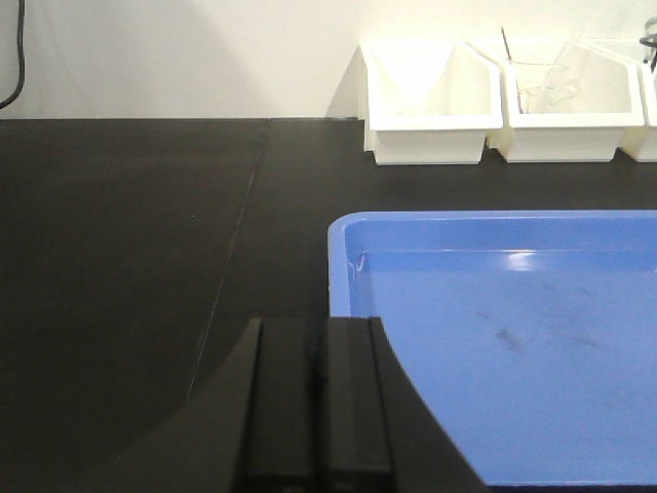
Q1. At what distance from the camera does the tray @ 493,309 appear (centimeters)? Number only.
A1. 38.4

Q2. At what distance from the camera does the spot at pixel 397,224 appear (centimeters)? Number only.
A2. 44.4

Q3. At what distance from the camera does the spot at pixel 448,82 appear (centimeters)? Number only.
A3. 74.0

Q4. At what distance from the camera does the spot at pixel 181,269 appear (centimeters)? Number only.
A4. 44.2

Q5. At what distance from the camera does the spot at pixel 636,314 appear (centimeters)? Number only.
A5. 37.7

